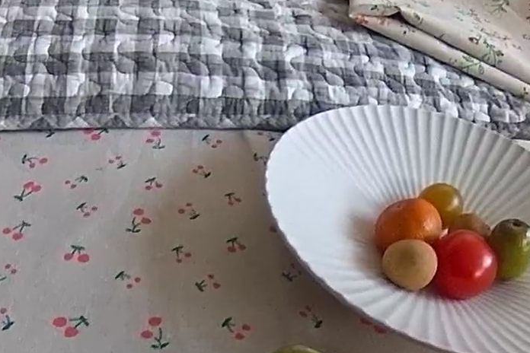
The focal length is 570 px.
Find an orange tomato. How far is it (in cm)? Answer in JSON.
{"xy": [407, 219], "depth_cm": 30.5}
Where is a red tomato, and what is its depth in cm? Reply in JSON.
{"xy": [466, 274], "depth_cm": 29.0}
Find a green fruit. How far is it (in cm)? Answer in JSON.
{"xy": [512, 243], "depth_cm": 30.0}
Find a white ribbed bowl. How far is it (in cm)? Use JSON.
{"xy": [343, 163], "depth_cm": 34.6}
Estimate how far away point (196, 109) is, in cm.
37.6
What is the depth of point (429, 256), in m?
0.285
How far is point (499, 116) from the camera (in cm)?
43.7
